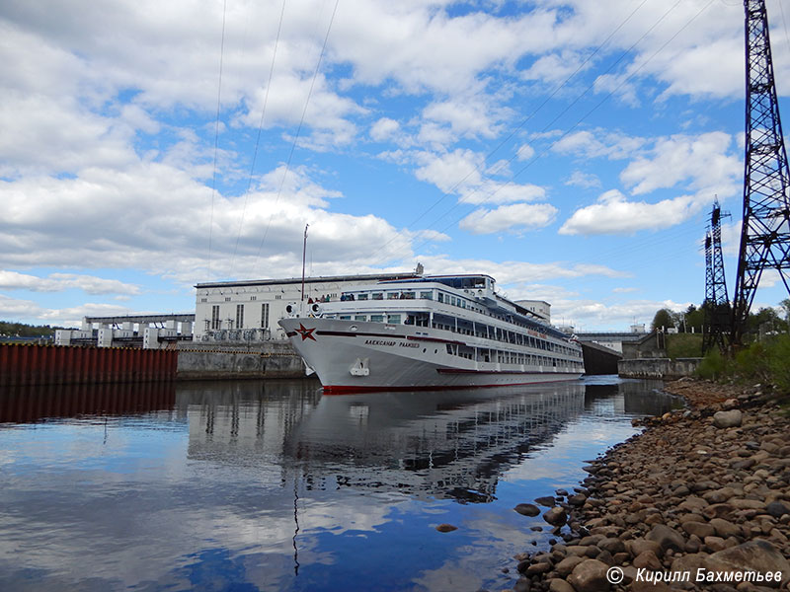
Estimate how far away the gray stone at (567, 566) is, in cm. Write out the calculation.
Opposite edges: (557, 574), (580, 557)
Physical size ≈ 34.0 cm
Size in the image = sqrt((580 - 557)^2 + (574 - 557)^2) = 29 px
Focal length ≈ 510 px
Distance from the camera = focal length * physical size / size in the image = 510 * 34.0 / 29 = 597.9 cm
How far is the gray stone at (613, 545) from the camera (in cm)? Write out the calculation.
Opposite edges: (598, 545), (624, 545)
Physical size ≈ 33.1 cm
Size in the image = 624 - 598 = 26 px
Distance from the camera = focal length * physical size / size in the image = 510 * 33.1 / 26 = 649.3 cm
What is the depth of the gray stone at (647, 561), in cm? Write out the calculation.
Opposite edges: (632, 563), (662, 563)
Physical size ≈ 33.1 cm
Size in the image = 662 - 632 = 30 px
Distance from the camera = focal length * physical size / size in the image = 510 * 33.1 / 30 = 562.7 cm
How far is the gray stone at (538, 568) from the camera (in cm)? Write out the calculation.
Opposite edges: (525, 571), (552, 566)
Physical size ≈ 34.2 cm
Size in the image = sqrt((552 - 525)^2 + (571 - 566)^2) = 27 px
Distance from the camera = focal length * physical size / size in the image = 510 * 34.2 / 27 = 646.0 cm
